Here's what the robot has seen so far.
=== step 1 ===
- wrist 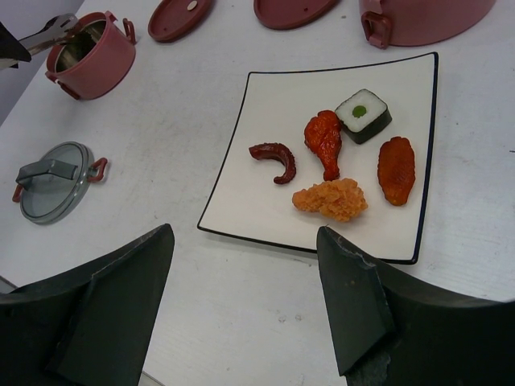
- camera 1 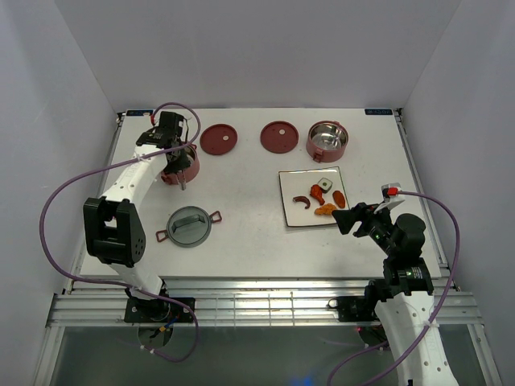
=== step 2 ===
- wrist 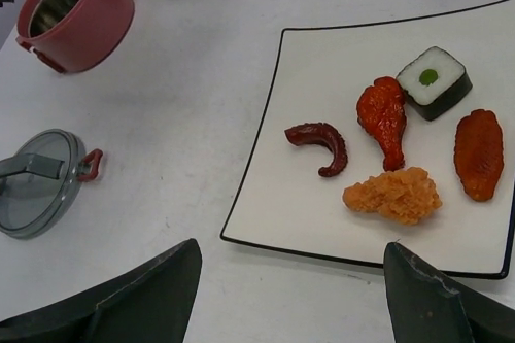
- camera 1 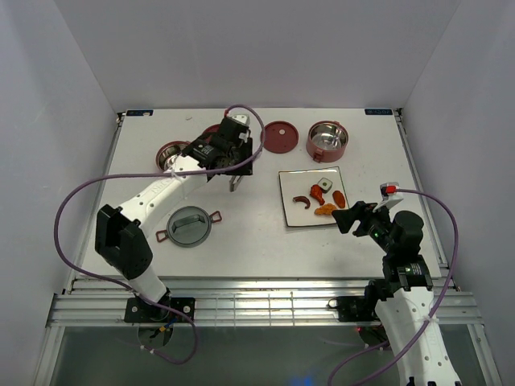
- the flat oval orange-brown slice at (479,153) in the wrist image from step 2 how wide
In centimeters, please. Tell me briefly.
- I'd put it at 3.1 cm.
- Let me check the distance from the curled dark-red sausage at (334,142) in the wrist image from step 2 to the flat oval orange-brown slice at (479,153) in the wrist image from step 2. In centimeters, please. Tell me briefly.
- Somewhere around 11.2 cm.
